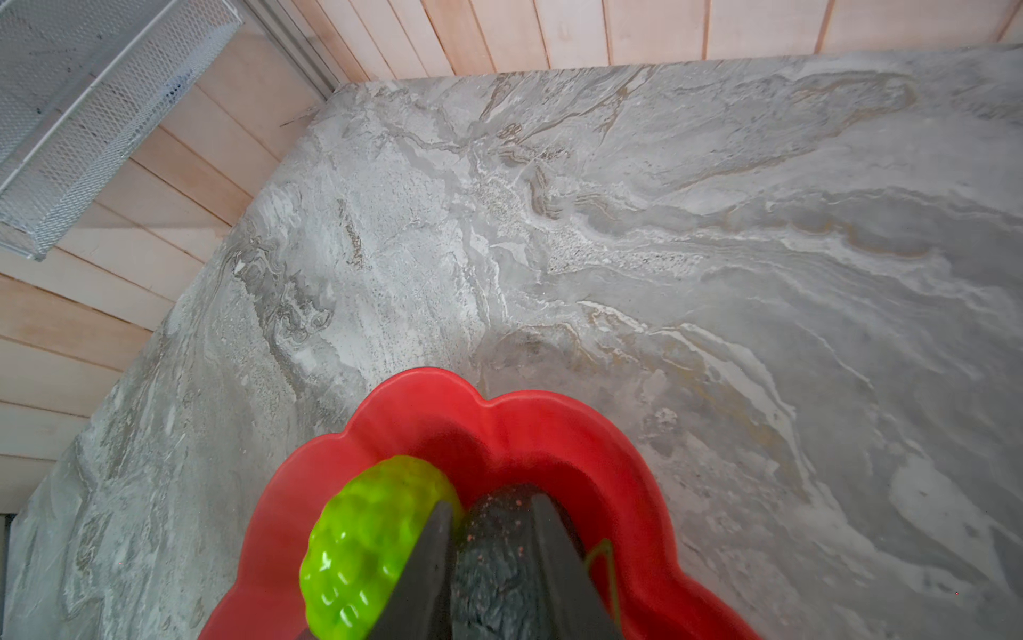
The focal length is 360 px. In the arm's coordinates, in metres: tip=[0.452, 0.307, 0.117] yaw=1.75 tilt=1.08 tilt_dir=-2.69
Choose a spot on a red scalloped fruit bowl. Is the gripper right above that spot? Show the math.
Red scalloped fruit bowl: at (530, 436)
Where the gripper would land: (576, 528)
Gap right in the image ~ -0.006 m
Gap up in the image ~ 0.034 m
Image right, in the arm's axes = (cos(yaw), sin(yaw)) = (cos(1.75), sin(1.75)) = (-0.178, 0.984)
Image up, in the arm's axes = (-sin(yaw), cos(yaw)) = (-0.984, -0.178)
Move = gap right * image right + gap up * image up = -0.006 * (-0.178, 0.984) + 0.034 * (-0.984, -0.178) = (-0.032, -0.012) m
Target = tip + move = (0.452, 0.307) + (-0.032, -0.012) = (0.420, 0.295) m
Distance to move = sqrt((-0.032)**2 + (-0.012)**2) = 0.034 m
Lined up (within 0.02 m)? 0.034 >= 0.02, so no
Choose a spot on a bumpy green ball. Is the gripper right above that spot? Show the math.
Bumpy green ball: at (367, 529)
Where the gripper would land: (576, 528)
Gap right in the image ~ -0.062 m
Gap up in the image ~ 0.000 m
Image right, in the arm's axes = (cos(yaw), sin(yaw)) = (cos(1.75), sin(1.75)) = (-0.178, 0.984)
Image up, in the arm's axes = (-sin(yaw), cos(yaw)) = (-0.984, -0.178)
Move = gap right * image right + gap up * image up = -0.062 * (-0.178, 0.984) + 0.000 * (-0.984, -0.178) = (0.011, -0.061) m
Target = tip + move = (0.452, 0.307) + (0.011, -0.061) = (0.463, 0.246) m
Distance to move = sqrt(0.011**2 + (-0.061)**2) = 0.062 m
Lined up (within 0.02 m)? 0.062 >= 0.02, so no
